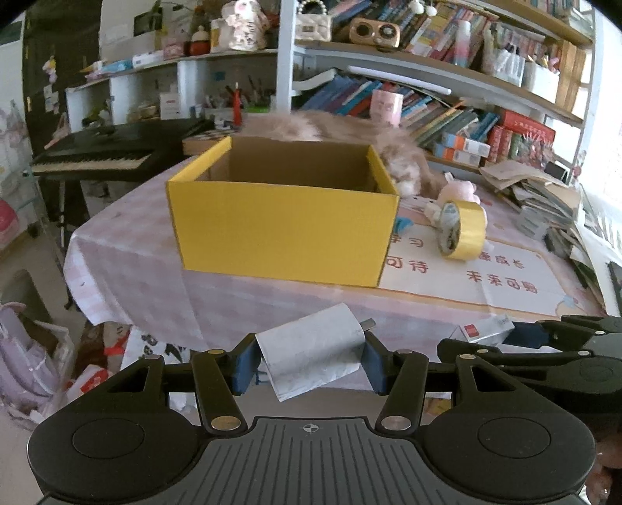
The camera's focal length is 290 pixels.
- The spot at pixel 427,230 — depth?
- Roughly 18.5 in.
- How far does the camera sit from the spot at pixel 518,62?
- Roughly 19.3 in.
- between the spot at pixel 538,164 and the spot at pixel 468,188 which is further from camera
- The spot at pixel 538,164.
- For this image, determine the depth of the spot at pixel 464,54.
- Roughly 22.6 in.
- What's the distance from my viewpoint to the spot at pixel 221,237?
- Roughly 12.1 in.
- Range to the spot at pixel 457,97?
- Roughly 28.4 in.
